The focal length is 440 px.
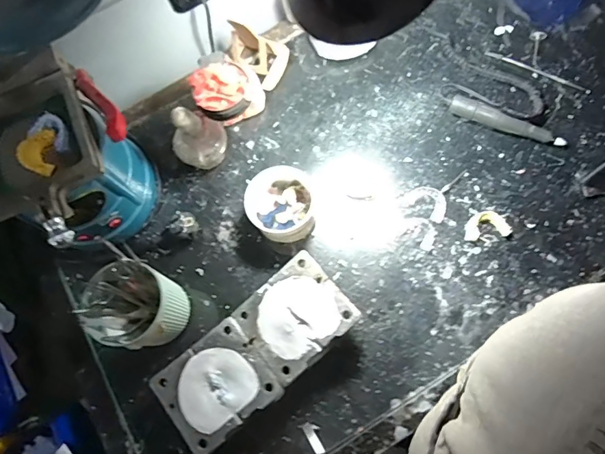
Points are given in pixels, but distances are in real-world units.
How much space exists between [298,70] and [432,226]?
1.070 ft

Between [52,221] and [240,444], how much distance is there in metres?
0.35

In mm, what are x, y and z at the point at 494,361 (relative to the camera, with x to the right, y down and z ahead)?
(158, 110, 363)

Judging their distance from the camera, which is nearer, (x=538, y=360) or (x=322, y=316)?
(x=538, y=360)

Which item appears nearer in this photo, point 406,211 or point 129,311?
point 129,311

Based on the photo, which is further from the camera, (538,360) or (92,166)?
(92,166)

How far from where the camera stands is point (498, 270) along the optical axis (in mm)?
589

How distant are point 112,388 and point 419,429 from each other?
396mm

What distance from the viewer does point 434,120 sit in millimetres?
663

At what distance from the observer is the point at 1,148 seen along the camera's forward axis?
54.7 cm

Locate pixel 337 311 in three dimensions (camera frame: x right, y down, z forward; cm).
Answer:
(4.3, 10.4, 54.3)

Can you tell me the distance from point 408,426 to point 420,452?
0.178 feet

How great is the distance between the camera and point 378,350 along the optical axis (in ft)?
1.89

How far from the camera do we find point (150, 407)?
1.922 ft

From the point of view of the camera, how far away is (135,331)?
55.9 centimetres

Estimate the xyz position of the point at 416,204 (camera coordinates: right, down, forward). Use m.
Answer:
(0.161, -0.032, 0.626)

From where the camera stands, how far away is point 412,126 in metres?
0.66

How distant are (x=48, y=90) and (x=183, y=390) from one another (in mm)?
405

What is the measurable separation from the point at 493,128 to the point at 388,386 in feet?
1.29

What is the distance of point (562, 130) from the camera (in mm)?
634

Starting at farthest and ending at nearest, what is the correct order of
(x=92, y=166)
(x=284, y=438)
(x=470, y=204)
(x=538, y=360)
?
(x=470, y=204) > (x=284, y=438) > (x=92, y=166) > (x=538, y=360)

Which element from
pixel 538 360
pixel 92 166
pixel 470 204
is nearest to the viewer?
pixel 538 360

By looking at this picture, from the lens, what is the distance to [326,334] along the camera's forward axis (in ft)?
1.77
